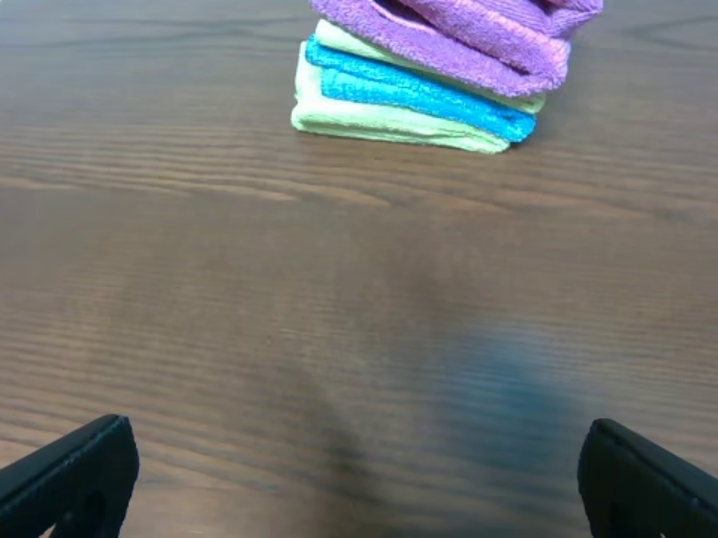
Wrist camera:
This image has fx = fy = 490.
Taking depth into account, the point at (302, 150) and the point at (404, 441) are twenty-three centimetres apart.
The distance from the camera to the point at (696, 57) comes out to forty-one centimetres.
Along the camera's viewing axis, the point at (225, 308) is twenty-seven centimetres out.
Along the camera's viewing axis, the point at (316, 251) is twenty-nine centimetres out.
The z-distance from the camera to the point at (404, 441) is twenty-one centimetres.
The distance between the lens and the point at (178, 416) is twenty-three centimetres.
